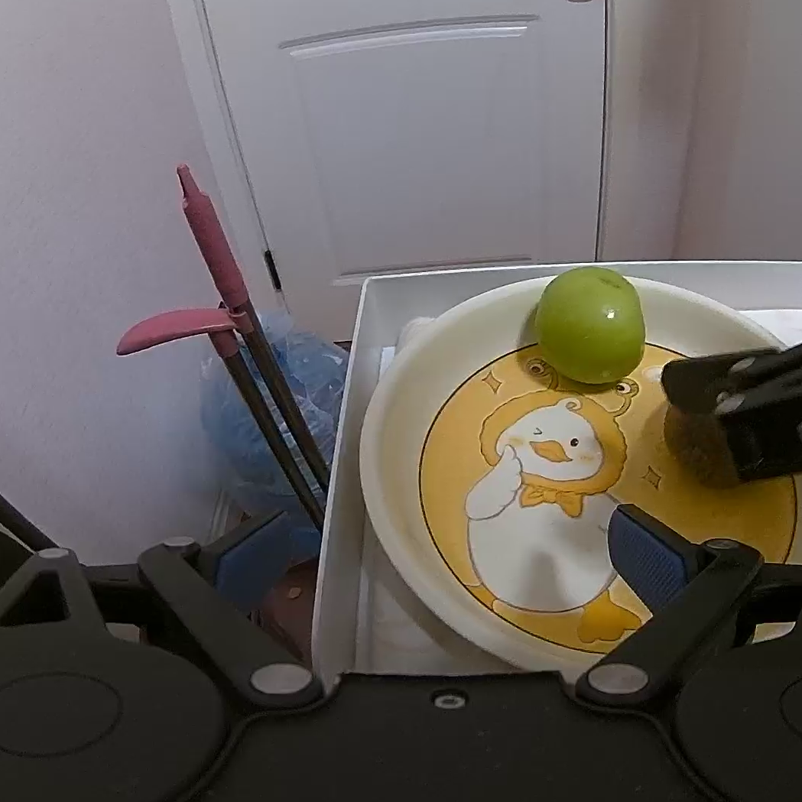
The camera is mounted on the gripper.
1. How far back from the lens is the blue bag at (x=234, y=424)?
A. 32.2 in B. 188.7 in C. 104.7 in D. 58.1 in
A
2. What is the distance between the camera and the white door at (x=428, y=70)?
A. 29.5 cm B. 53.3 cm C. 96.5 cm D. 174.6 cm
C
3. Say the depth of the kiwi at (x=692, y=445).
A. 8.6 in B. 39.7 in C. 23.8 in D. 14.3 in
A
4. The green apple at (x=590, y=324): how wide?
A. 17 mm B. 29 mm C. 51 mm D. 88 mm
C
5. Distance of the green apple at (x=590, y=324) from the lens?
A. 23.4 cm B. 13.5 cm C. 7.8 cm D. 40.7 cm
A
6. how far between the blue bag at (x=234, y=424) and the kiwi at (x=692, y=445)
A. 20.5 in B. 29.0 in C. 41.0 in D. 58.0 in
B
